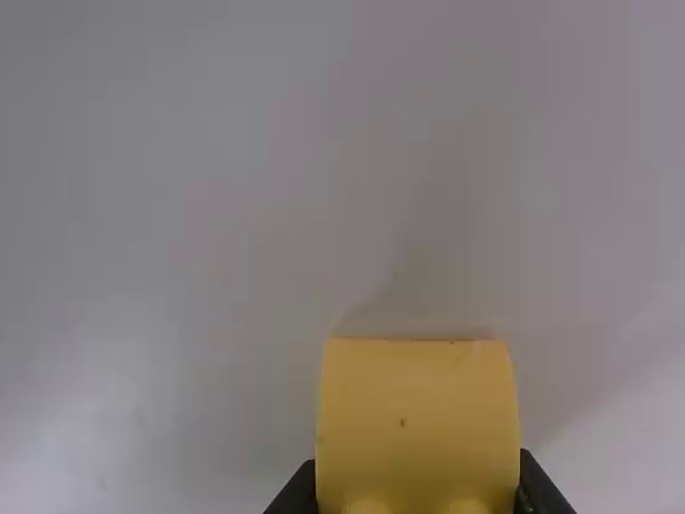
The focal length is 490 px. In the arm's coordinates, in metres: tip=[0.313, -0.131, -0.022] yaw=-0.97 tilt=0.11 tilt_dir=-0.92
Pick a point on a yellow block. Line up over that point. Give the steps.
Yellow block: pixel (417, 410)
Going straight down, the gripper lands at: (402, 485)
Error right in the image: about 0.001 m
Error up in the image: about 0.023 m
Image right, in the arm's axes = (cos(yaw), sin(yaw)) = (cos(-0.97), sin(-0.97)) = (0.565, -0.825)
Image up, in the arm's axes = (-sin(yaw), cos(yaw)) = (0.825, 0.565)
Move = error right * image right + error up * image up = 0.001 * (0.565, -0.825) + 0.023 * (0.825, 0.565) = (0.020, 0.012) m
Goal = tip + move = (0.313, -0.131) + (0.020, 0.012) = (0.333, -0.119) m
Length of the move = sqrt(0.020^2 + 0.012^2) = 0.023 m
Already lined up (within 0.02 m)? 0.023 >= 0.02, so no
